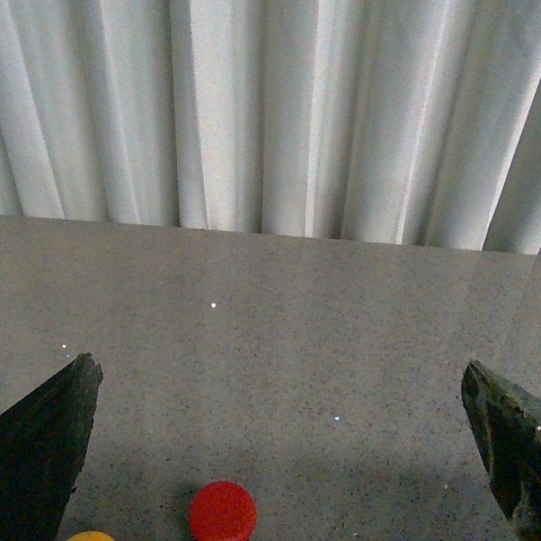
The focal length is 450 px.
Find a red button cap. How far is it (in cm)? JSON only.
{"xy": [222, 511], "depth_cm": 25.0}
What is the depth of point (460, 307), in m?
0.54
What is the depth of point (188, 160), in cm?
63.5
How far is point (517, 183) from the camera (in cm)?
63.1
